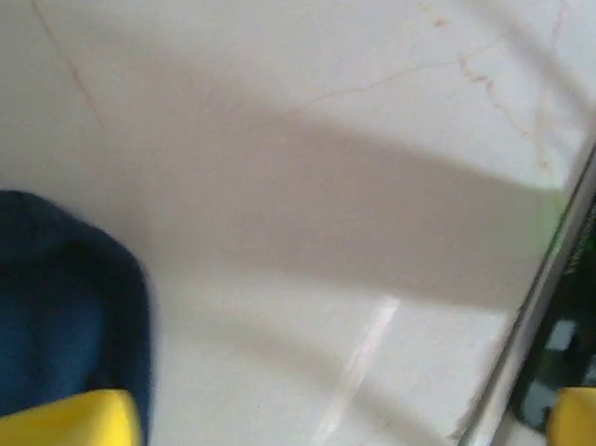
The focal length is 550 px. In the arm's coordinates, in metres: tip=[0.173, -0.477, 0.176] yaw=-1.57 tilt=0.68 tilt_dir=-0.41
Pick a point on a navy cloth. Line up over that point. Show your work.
Navy cloth: pixel (17, 306)
Spot straight below the gripper: (232, 351)
Offset right in the image ≈ -0.084 m
Offset up in the image ≈ 0.020 m
Image right, in the arm's axes = (cos(yaw), sin(yaw)) = (cos(-1.57), sin(-1.57)) = (0.001, -1.000)
Image up, in the arm's axes = (-sin(yaw), cos(yaw)) = (1.000, 0.001)
Move = offset right × image right + offset up × image up = -0.084 × (0.001, -1.000) + 0.020 × (1.000, 0.001) = (0.020, 0.084) m
New position = tip + move = (0.173, -0.477) + (0.020, 0.084) = (0.193, -0.393) m
Distance to move = √(0.020² + 0.084²) = 0.086 m
Lined up before the move (within 0.02 m)? 0.086 ≥ 0.02, so no
